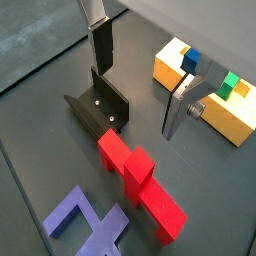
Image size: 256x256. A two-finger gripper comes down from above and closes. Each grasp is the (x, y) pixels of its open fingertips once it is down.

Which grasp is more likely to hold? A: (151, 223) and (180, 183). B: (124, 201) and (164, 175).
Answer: B

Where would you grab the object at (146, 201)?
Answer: [[116, 174], [159, 172]]

